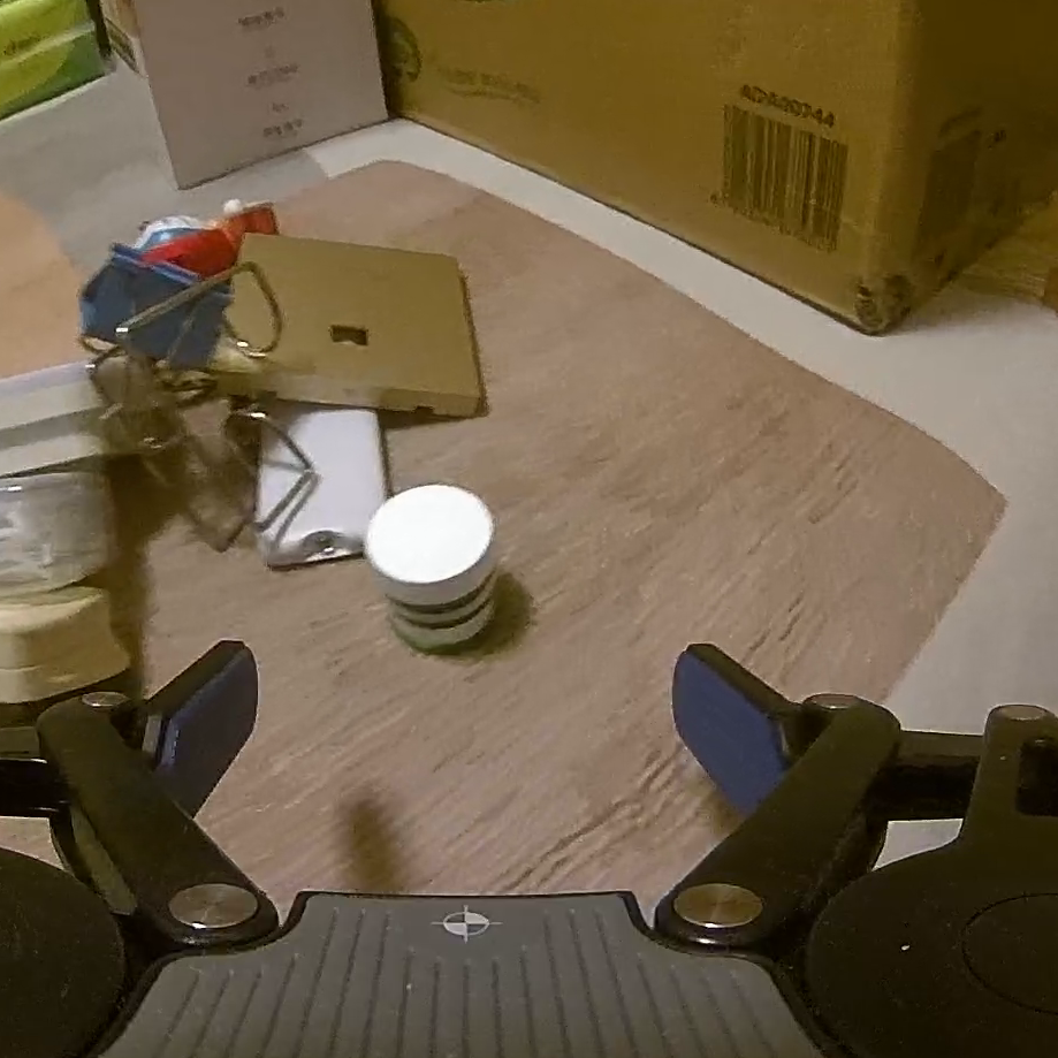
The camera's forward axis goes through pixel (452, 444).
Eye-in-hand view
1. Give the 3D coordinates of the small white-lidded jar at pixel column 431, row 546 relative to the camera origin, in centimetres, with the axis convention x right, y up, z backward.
(-0.8, -2.3, -20.7)
